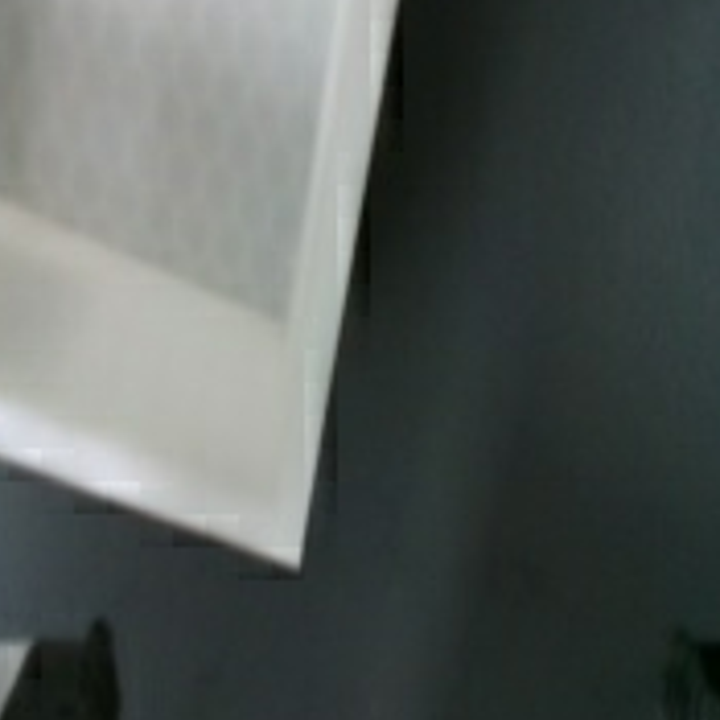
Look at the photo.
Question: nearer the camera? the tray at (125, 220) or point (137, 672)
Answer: the tray at (125, 220)

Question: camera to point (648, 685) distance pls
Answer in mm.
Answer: 162 mm

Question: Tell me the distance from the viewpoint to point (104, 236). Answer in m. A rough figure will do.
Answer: 0.13 m

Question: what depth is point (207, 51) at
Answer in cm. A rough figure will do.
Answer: 12 cm

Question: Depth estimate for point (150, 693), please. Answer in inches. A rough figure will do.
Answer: 6 in

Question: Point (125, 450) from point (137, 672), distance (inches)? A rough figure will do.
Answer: 3 in

